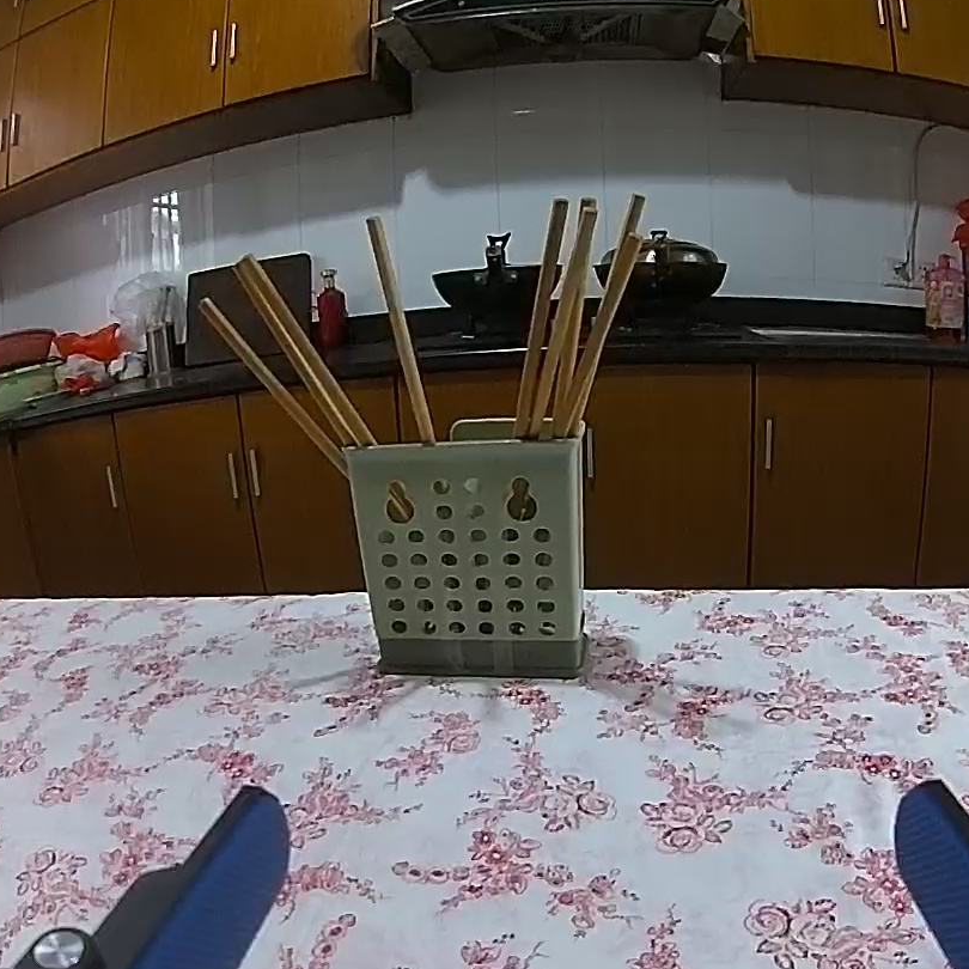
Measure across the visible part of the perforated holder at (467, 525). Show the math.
Physical size: about 12.9 cm
Opposite edges: (361, 550), (583, 547)
Apparent size = sqrt((583 - 361)^2 + (550 - 547)^2) = 222 px
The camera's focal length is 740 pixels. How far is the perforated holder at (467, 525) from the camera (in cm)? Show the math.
Depth = focal length * physical size / apparent size = 740 * 12.9 / 222 = 43.0 cm
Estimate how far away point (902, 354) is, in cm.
144.4
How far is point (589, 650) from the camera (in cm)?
46.5
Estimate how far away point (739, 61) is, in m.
1.478
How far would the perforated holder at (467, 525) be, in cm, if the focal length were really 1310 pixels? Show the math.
Depth = focal length * physical size / apparent size = 1310 * 12.9 / 222 = 76.1 cm
